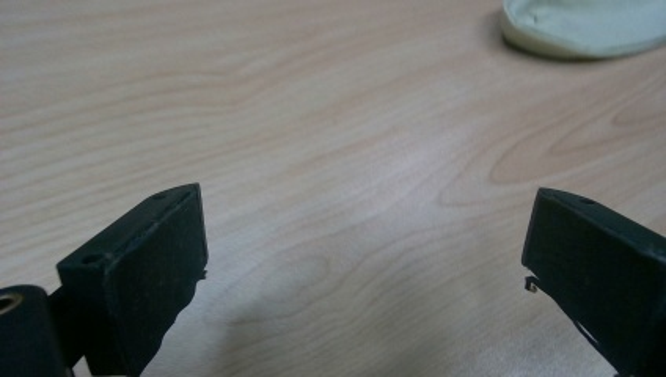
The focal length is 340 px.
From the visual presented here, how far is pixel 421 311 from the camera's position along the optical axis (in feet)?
0.359

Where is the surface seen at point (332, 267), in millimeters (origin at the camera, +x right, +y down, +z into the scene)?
(0, 28, 117)

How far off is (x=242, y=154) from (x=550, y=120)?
0.151 meters

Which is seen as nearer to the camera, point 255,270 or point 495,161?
point 255,270

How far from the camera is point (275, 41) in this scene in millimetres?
197

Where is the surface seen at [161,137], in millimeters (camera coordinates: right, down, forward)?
(-76, -23, 151)

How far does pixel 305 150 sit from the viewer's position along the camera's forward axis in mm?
148

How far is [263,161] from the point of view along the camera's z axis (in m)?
0.144

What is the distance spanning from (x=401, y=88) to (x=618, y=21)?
0.567 feet

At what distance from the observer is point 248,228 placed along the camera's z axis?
12.6 cm

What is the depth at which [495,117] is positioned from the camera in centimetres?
16.9

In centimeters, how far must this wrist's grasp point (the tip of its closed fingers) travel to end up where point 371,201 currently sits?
2.2

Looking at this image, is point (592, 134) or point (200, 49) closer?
point (592, 134)

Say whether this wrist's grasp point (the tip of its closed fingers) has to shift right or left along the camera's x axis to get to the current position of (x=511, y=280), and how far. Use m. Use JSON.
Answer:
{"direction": "right", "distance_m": 0.052}

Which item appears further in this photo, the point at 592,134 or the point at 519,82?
the point at 519,82

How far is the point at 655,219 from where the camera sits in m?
0.137

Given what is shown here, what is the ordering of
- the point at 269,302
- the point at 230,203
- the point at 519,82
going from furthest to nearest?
the point at 519,82 > the point at 230,203 > the point at 269,302

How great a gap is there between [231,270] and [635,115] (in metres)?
0.212

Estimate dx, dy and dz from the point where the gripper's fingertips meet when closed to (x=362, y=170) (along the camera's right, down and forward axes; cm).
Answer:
(0.2, -1.4, 3.1)

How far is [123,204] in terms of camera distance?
128mm

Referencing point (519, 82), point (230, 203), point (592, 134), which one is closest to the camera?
point (230, 203)

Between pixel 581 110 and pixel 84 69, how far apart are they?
0.261m

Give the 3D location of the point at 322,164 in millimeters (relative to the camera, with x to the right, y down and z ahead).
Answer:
(-4, -10, 144)

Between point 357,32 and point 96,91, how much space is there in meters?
0.146

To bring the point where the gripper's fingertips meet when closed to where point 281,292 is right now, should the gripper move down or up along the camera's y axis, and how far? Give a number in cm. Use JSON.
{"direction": "down", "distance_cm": 2.8}

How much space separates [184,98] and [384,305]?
0.134 meters

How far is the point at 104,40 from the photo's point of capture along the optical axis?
0.193m
